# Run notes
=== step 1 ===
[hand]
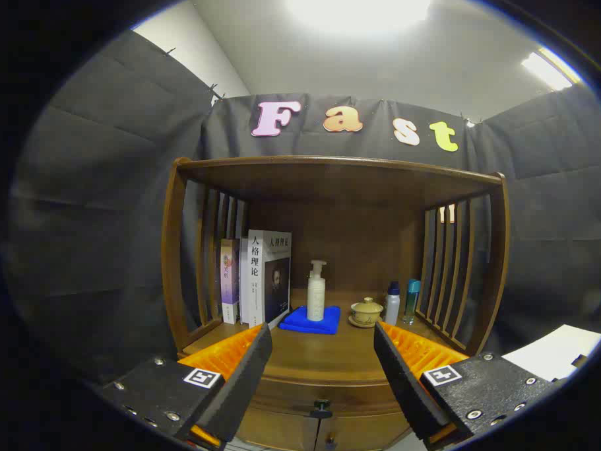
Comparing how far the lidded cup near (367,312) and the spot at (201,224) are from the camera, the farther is the lidded cup near (367,312).
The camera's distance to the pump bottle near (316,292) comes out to fifty centimetres.
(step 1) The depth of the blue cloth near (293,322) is forty-six centimetres.
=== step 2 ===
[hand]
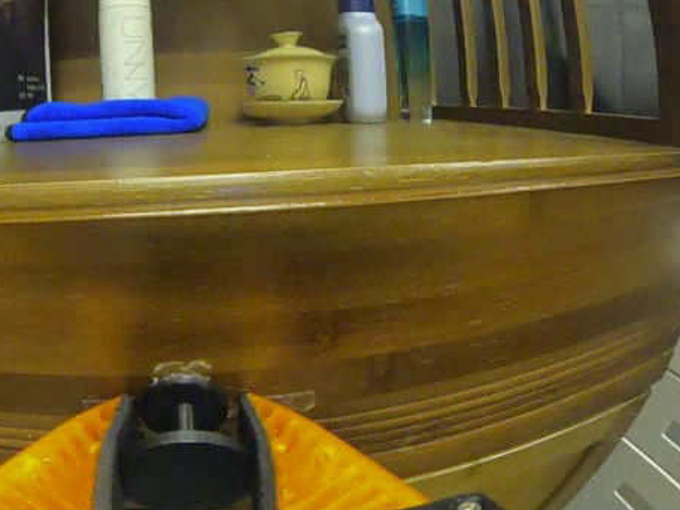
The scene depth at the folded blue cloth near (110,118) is twenty-nine centimetres.
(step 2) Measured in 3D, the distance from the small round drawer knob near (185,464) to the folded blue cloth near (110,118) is twenty-eight centimetres.
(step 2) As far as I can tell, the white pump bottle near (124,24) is thirty centimetres from the camera.
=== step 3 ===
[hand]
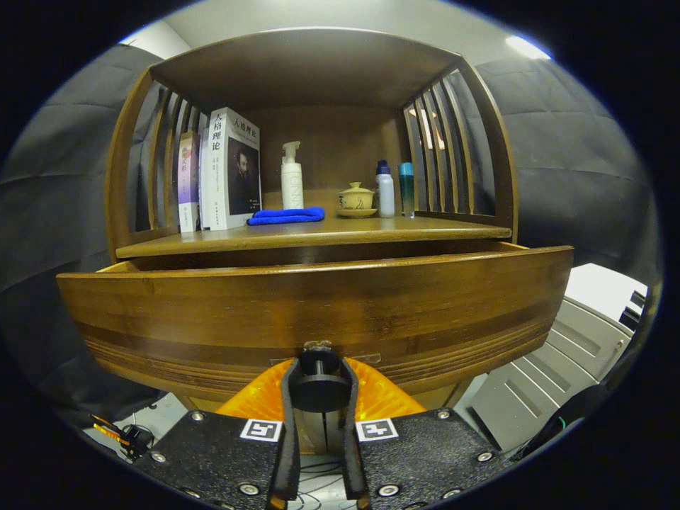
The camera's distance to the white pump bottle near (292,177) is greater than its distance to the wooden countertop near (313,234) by twenty-one centimetres.
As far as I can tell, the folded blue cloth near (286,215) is forty-two centimetres from the camera.
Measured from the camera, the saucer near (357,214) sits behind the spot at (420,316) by thirty-one centimetres.
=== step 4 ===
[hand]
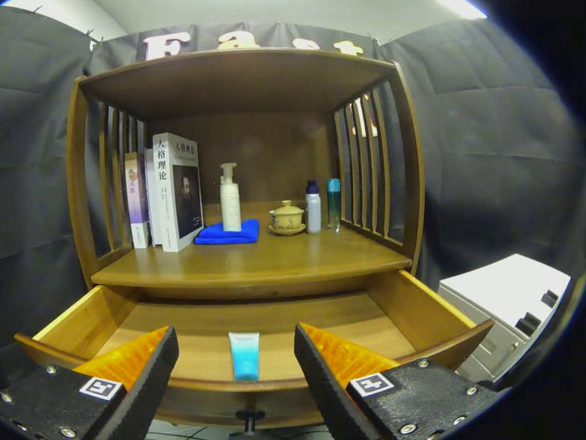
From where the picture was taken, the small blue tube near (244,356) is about twenty-seven centimetres away.
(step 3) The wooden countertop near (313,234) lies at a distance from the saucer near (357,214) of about twenty-four centimetres.
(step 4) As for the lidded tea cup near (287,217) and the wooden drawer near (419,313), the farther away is the lidded tea cup.
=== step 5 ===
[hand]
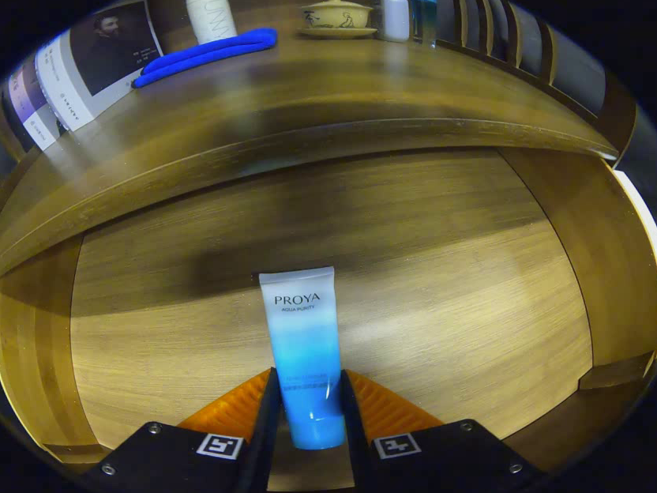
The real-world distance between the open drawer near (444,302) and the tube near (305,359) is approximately ten centimetres.
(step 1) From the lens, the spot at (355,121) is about one hundred sixteen centimetres away.
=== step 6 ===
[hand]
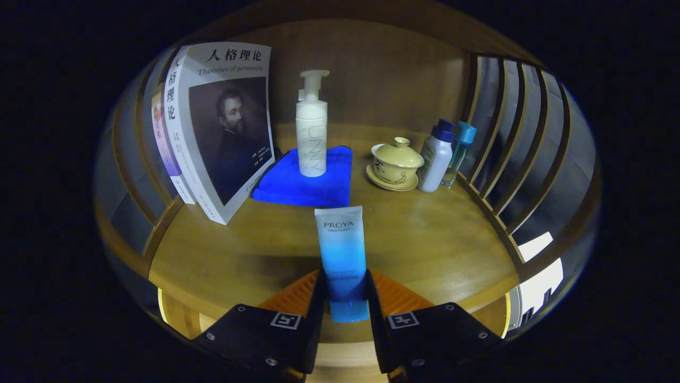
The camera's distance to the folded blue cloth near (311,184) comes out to twenty-three centimetres.
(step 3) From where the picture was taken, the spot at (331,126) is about fifty-two centimetres away.
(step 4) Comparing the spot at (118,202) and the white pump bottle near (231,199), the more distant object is the white pump bottle near (231,199).
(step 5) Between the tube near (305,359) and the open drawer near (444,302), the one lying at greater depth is the open drawer.
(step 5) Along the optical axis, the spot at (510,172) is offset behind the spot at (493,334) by seven centimetres.
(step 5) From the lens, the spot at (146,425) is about five centimetres away.
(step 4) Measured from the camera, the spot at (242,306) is forty-three centimetres away.
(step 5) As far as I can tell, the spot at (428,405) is thirteen centimetres from the camera.
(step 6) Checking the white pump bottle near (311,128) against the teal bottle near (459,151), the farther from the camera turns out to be the teal bottle.
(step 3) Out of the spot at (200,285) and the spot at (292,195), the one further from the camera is the spot at (292,195).
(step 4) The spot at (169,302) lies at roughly forty-two centimetres from the camera.
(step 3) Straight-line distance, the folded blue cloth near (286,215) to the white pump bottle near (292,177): ten centimetres.
